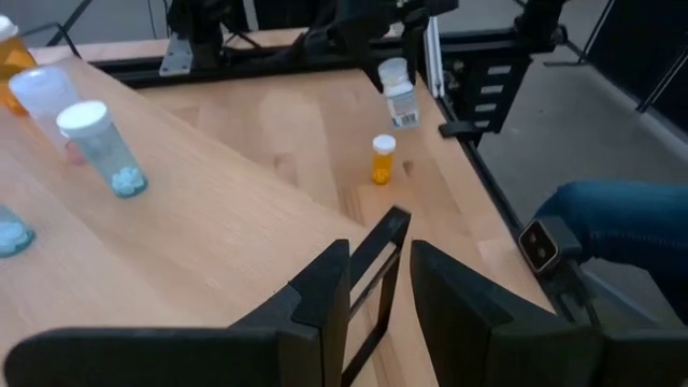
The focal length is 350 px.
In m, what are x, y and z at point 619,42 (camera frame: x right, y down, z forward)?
(1.736, -0.982, 2.189)

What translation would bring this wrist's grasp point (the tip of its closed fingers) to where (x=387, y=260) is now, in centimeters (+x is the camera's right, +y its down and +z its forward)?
(1.3, 1.6, 8.4)

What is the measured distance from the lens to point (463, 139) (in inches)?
20.12

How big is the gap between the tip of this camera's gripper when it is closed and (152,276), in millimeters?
159

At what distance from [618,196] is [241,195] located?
0.646m

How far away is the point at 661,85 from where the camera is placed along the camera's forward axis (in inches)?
76.19

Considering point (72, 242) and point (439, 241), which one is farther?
point (439, 241)

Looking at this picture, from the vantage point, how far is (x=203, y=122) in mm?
534

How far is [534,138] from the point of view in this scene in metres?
1.872

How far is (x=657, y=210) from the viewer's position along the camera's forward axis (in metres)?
0.569

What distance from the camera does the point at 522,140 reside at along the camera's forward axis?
185.7 cm

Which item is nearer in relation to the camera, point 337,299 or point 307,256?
point 337,299

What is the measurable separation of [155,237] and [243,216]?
0.056 meters

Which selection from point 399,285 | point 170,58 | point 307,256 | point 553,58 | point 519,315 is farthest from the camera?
point 553,58

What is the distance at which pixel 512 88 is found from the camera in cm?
71.6

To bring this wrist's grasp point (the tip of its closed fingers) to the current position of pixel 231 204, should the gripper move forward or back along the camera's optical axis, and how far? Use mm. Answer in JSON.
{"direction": "forward", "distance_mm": 129}

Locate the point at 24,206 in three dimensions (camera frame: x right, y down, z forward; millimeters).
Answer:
(-222, 7, 236)

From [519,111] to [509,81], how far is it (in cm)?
151.7

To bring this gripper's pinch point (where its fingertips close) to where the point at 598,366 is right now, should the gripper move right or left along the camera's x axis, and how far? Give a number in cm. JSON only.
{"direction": "right", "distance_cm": 1.8}

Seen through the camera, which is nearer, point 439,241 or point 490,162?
point 439,241

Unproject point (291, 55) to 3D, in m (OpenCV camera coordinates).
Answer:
(-0.096, -0.247, 0.605)

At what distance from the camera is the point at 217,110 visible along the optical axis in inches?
21.77

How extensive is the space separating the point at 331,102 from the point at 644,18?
2454 mm

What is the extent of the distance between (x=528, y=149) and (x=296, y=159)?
168.0 cm

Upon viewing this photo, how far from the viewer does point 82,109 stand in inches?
8.01

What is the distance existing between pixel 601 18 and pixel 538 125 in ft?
3.516

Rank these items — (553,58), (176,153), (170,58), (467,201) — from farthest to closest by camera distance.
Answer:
(553,58)
(170,58)
(467,201)
(176,153)
